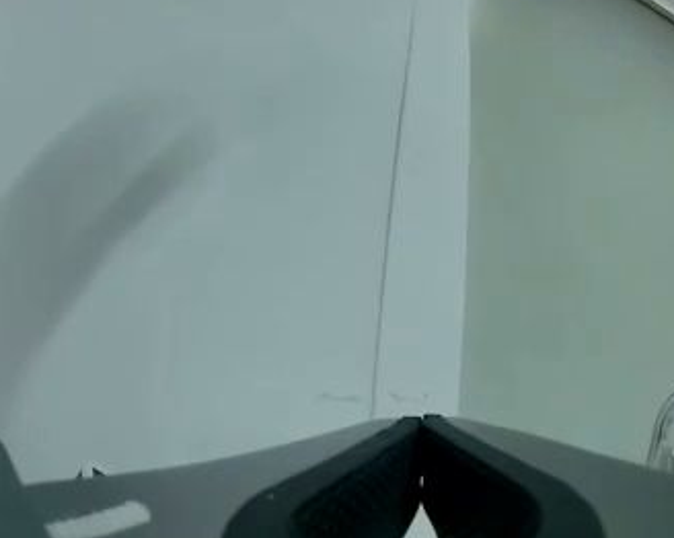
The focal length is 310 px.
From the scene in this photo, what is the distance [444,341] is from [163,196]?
38.2cm

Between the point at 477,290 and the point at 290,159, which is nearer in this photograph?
the point at 290,159

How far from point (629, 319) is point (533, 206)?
1.170 feet

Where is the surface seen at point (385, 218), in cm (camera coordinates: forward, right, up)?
(36.1, 5.6, 6.0)

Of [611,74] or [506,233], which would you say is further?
[611,74]

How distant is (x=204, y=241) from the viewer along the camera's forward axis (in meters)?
0.366

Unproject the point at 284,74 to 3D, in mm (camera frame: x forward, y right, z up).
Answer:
(402, -84, 268)

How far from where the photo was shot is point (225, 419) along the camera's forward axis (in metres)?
0.332

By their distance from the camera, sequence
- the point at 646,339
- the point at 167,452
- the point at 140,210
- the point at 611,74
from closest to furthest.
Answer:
the point at 167,452 < the point at 140,210 < the point at 646,339 < the point at 611,74

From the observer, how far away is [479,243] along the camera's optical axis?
1.733 ft

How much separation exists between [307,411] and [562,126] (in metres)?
0.787

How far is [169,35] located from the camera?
42.8cm

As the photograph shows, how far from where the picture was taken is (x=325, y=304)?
34.8cm

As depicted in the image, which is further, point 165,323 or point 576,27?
point 576,27

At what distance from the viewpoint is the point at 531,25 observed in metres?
0.624

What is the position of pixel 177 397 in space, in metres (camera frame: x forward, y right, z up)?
(0.338, -0.183, -0.142)

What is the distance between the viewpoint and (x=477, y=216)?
536 mm

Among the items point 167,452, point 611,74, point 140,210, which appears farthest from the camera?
point 611,74

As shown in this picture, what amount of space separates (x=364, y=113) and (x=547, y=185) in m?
0.441

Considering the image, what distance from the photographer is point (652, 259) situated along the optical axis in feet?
1.664

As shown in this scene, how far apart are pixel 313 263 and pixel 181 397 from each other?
212mm

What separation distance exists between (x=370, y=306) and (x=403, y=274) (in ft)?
0.174

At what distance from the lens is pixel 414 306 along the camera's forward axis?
1.119 ft
